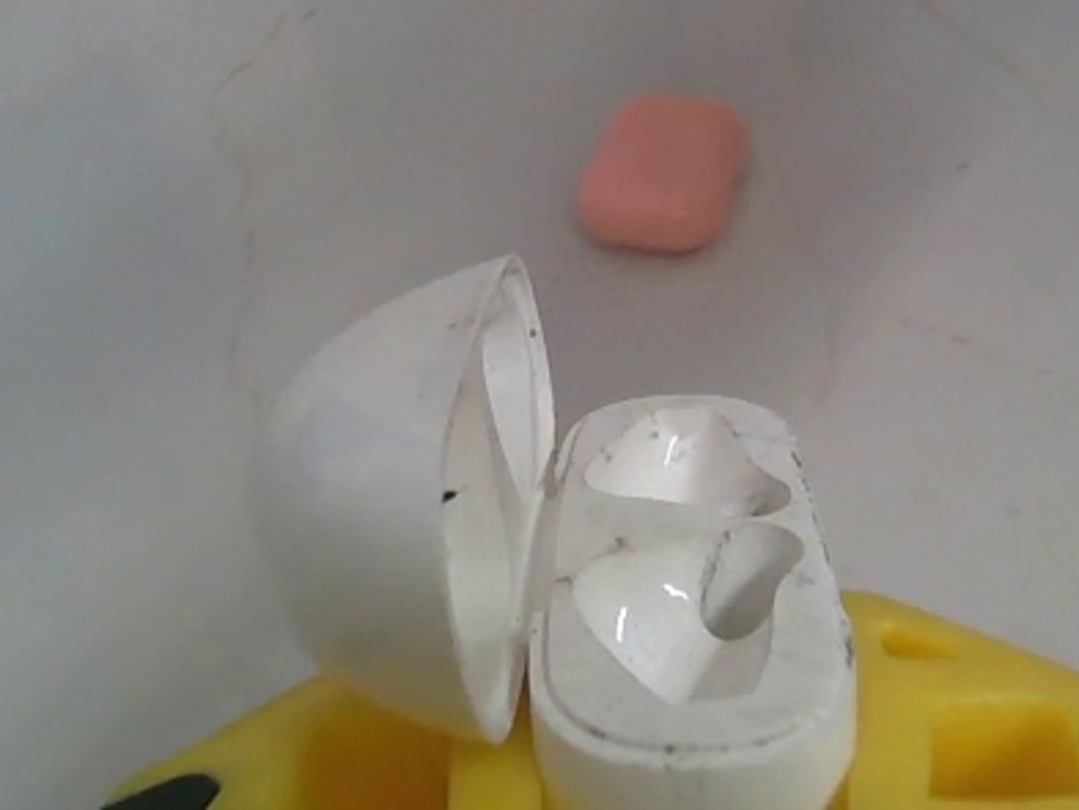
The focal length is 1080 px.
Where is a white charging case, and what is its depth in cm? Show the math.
Position in the image: (646, 572)
Edges: (334, 341), (831, 803)
Span in pixels = sqrt((831 - 334)**2 + (803 - 341)**2) = 679 px
True span ~ 4.2 cm
Distance from the camera = focal length * true span / span in pixels = 1080 * 4.2 / 679 = 6.7 cm
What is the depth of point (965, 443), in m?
0.267
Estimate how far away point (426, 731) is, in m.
0.068
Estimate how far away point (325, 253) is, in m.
0.325
